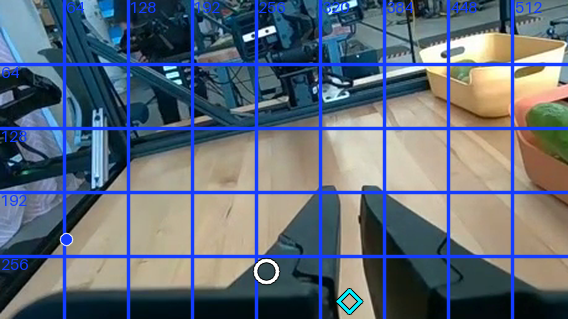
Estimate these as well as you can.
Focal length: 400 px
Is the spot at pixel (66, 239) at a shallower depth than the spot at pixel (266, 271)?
no

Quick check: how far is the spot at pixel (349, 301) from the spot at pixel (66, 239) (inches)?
16 inches

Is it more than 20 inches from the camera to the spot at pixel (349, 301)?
no

